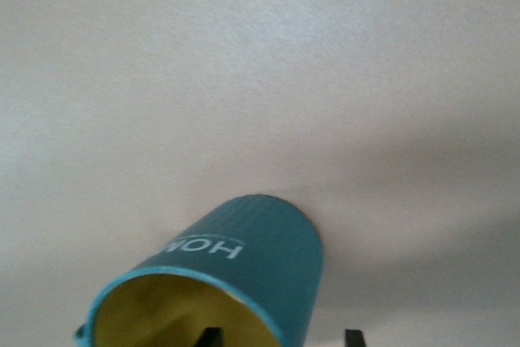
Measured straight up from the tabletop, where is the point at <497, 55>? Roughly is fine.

About 0.00 meters.

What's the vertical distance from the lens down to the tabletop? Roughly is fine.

About 0.20 meters.

